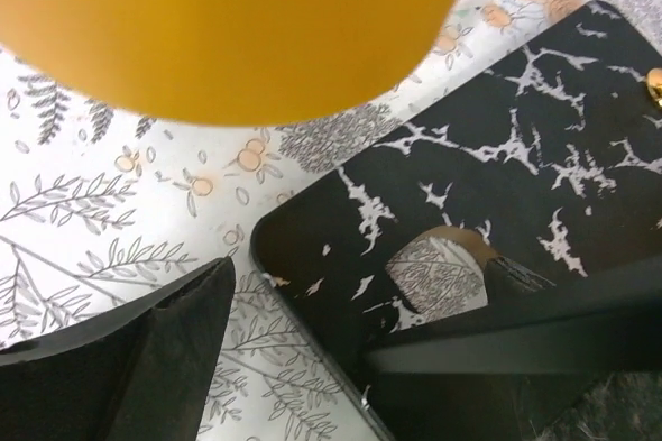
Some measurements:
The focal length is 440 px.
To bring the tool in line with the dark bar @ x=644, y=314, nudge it right.
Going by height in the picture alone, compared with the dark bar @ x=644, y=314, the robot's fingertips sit higher.
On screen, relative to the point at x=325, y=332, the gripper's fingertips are higher.
